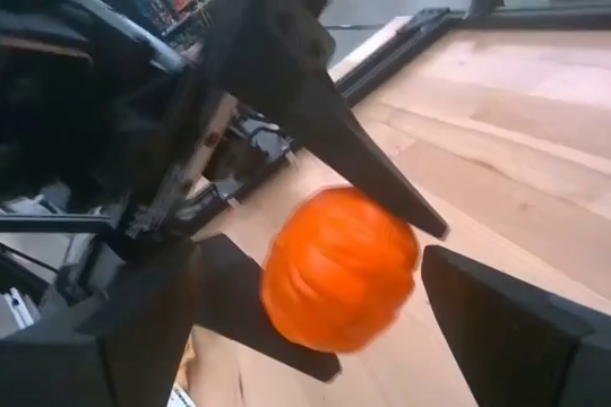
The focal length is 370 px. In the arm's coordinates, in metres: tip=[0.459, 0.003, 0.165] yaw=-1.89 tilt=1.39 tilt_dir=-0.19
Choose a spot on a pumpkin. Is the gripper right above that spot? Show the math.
Pumpkin: at (336, 271)
Where the gripper would land: (319, 262)
Gap right in the image: about 0.005 m
Gap up in the image: about -0.005 m
Image right, in the arm's axes = (cos(yaw), sin(yaw)) = (cos(-1.89), sin(-1.89)) = (-0.314, -0.949)
Image up, in the arm's axes = (-sin(yaw), cos(yaw)) = (0.949, -0.314)
Move = gap right * image right + gap up * image up = 0.005 * (-0.314, -0.949) + (-0.005) * (0.949, -0.314) = (-0.006, -0.003) m
New position = tip + move = (0.459, 0.003) + (-0.006, -0.003) = (0.453, 0.000) m
Length of the move = sqrt((-0.006)^2 + (-0.003)^2) = 0.007 m
Lined up (within 0.02 m)? 0.007 < 0.02, so yes
